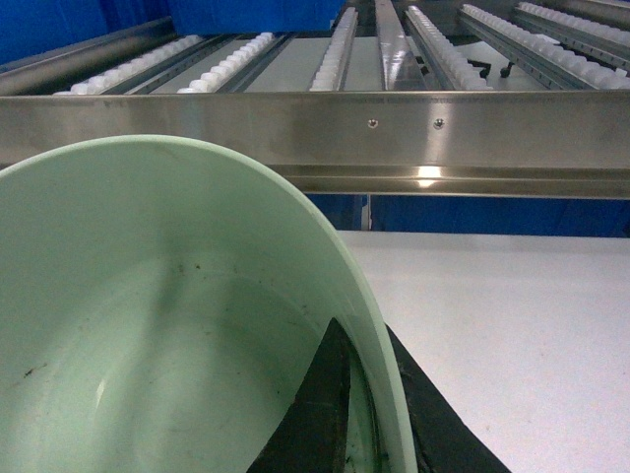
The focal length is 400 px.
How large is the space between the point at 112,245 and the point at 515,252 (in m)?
0.425

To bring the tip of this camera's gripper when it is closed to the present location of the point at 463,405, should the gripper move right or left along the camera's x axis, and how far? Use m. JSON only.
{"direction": "right", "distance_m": 0.104}

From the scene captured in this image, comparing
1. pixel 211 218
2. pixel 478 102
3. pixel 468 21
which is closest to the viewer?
pixel 211 218

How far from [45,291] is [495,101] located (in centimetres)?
32.7

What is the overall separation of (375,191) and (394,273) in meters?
0.105

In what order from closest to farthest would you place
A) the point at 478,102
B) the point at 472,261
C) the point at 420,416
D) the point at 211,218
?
1. the point at 420,416
2. the point at 211,218
3. the point at 478,102
4. the point at 472,261

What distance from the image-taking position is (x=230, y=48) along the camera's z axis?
2.585 feet

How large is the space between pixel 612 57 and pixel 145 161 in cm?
80.3

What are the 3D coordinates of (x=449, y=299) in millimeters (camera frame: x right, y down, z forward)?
(126, 56, 395)

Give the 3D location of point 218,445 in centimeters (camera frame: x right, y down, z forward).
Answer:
(-2.9, 5.6, 10.7)

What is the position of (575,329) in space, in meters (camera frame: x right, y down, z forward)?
(0.234, 0.080, 0.365)

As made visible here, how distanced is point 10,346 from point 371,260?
0.356 meters

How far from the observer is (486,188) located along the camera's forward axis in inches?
14.84

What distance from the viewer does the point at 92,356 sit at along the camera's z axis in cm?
11.7

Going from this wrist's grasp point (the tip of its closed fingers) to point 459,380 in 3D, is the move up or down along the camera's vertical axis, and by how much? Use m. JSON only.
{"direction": "down", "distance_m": 0.094}

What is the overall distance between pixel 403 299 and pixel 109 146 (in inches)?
13.52

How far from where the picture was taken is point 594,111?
31.8cm

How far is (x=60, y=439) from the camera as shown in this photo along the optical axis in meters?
0.112

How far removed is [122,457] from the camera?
111 mm

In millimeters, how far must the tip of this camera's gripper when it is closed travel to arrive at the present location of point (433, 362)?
273

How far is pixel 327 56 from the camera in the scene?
566 millimetres

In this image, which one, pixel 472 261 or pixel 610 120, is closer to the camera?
pixel 610 120

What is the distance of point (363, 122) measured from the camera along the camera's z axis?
341 mm

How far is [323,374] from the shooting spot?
7.5 cm

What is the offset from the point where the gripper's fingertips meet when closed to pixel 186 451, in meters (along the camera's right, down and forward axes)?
(-0.047, 0.035, 0.007)

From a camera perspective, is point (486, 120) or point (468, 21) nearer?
point (486, 120)

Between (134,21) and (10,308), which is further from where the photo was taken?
(134,21)
